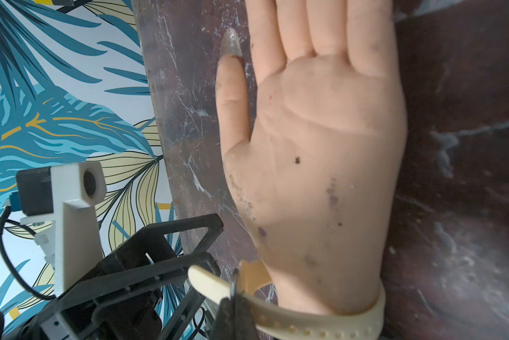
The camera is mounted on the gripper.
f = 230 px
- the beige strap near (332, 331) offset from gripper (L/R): right 0.04 m
